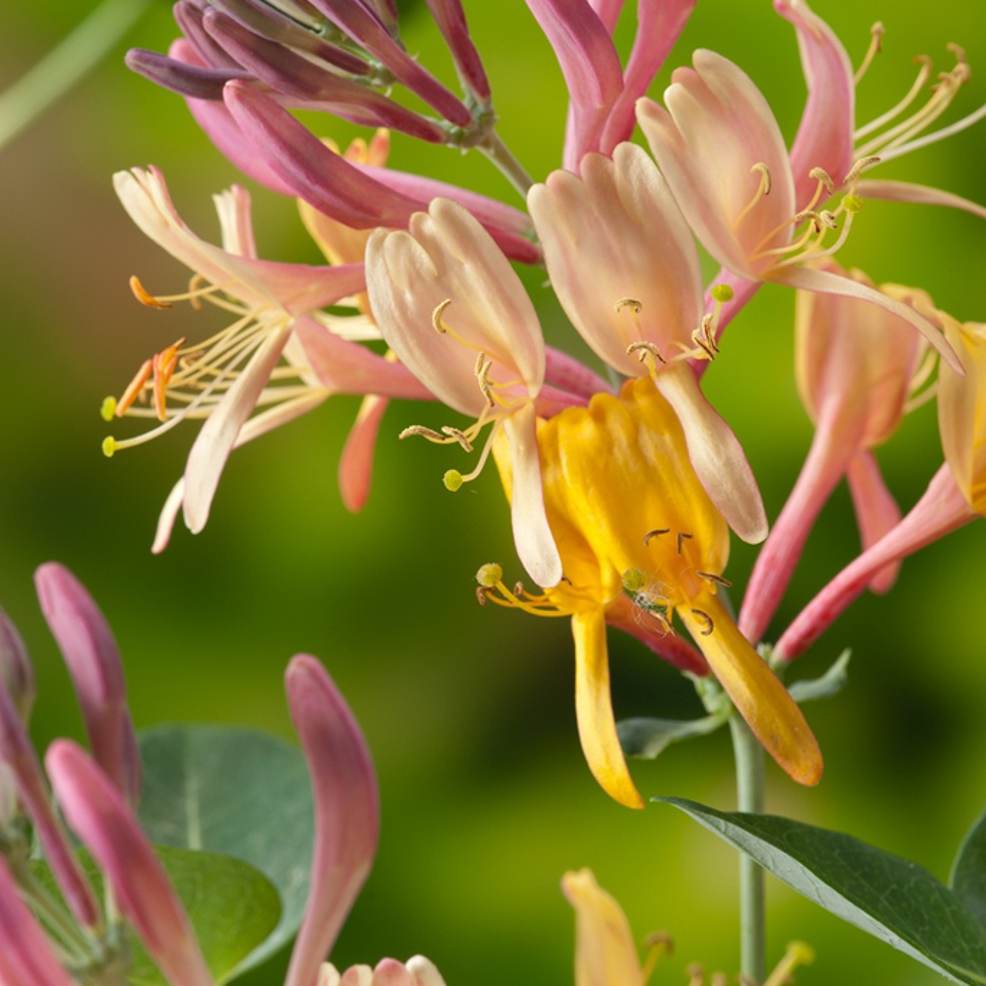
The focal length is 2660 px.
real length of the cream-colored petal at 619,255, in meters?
0.017

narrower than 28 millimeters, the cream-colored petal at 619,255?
yes

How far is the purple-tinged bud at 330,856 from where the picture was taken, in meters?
0.214

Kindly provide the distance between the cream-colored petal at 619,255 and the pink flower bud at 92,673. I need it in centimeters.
5.2

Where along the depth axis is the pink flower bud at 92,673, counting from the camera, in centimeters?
20.4

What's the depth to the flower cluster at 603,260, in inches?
8.2

